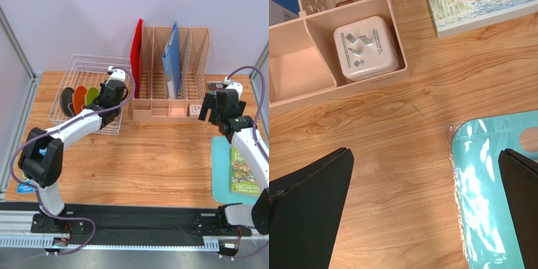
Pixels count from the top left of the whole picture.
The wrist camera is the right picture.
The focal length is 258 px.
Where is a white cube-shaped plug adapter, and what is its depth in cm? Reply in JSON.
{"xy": [365, 47], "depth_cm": 26.4}
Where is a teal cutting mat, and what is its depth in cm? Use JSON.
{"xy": [490, 179], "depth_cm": 31.7}
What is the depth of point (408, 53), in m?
0.326
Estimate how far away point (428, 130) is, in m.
0.322
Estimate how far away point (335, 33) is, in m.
0.265
